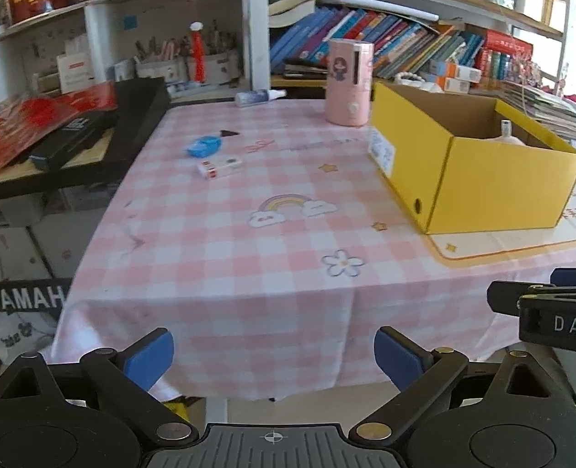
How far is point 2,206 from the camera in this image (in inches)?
32.82

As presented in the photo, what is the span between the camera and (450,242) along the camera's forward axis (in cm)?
34.8

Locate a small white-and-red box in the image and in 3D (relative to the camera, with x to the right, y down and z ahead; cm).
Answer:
[220, 167], at (-8.9, -8.9, 44.2)

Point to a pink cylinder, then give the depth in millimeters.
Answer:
(349, 82), 561 millimeters

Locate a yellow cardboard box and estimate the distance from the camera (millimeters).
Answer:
[498,180], 319 millimeters

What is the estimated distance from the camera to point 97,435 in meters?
0.05

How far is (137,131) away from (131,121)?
4.3 cm

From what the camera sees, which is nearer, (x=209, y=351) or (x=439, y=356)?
(x=439, y=356)

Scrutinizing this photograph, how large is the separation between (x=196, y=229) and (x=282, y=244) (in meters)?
0.10

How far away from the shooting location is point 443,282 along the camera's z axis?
30.8cm

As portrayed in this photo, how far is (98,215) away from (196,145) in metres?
0.65

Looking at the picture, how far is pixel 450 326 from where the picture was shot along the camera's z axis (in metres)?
0.35

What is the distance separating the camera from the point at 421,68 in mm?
809

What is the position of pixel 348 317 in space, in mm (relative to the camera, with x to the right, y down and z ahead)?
(58, 80, 317)

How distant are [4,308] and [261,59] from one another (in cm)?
102.1

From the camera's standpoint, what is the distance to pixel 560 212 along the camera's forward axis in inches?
14.29

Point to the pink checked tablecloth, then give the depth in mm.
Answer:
[256, 217], 376 mm

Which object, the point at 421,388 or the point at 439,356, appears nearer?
the point at 421,388

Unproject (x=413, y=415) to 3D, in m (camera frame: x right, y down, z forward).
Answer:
(0.028, 0.039, 0.063)

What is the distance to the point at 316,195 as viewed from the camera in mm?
414

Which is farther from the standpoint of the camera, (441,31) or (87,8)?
(441,31)
